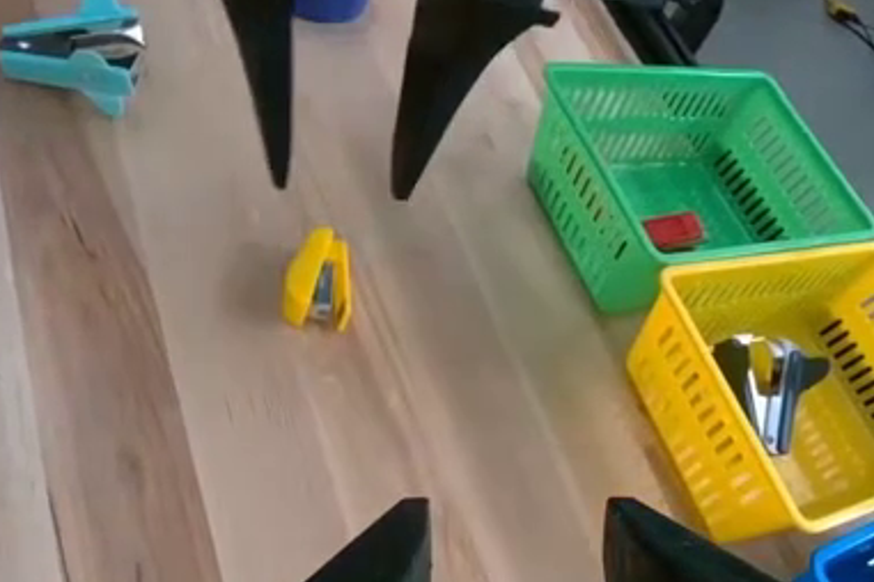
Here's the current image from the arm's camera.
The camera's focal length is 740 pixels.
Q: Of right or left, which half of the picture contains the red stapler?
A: right
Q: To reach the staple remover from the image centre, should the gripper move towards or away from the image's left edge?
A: away from
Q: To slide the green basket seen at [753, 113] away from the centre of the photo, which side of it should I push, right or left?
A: left
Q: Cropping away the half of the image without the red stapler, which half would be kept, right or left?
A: right
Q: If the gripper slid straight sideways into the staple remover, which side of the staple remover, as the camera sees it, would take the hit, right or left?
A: left
